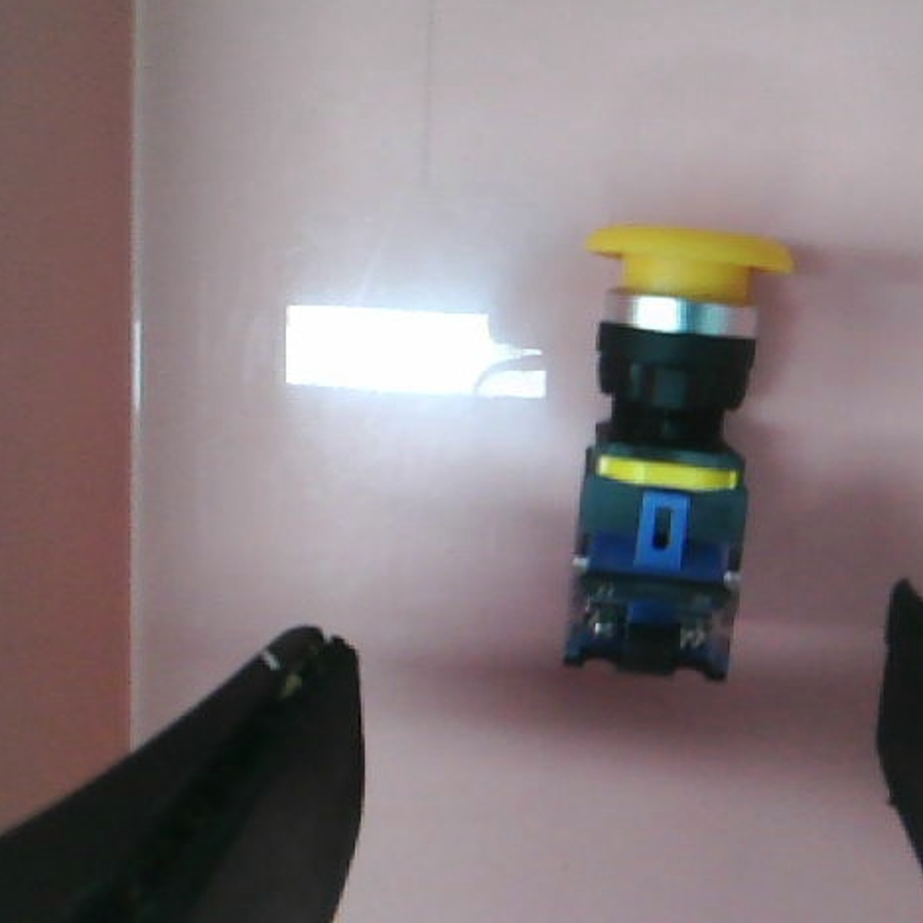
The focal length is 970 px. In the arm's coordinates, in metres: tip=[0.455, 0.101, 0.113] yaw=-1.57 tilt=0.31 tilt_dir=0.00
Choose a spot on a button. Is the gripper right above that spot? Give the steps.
Button: pixel (665, 472)
Where the gripper would land: (617, 600)
Gap right in the image ≈ 0.008 m
Gap up in the image ≈ 0.022 m
Image right, in the arm's axes = (cos(yaw), sin(yaw)) = (cos(-1.57), sin(-1.57)) = (0.001, -1.000)
Image up, in the arm's axes = (-sin(yaw), cos(yaw)) = (1.000, 0.001)
Move = gap right × image right + gap up × image up = 0.008 × (0.001, -1.000) + 0.022 × (1.000, 0.001) = (0.022, -0.008) m
New position = tip + move = (0.455, 0.101) + (0.022, -0.008) = (0.477, 0.093) m
Distance to move = √(0.022² + (-0.008)²) = 0.023 m
Lined up (within 0.02 m)? 0.023 ≥ 0.02, so no
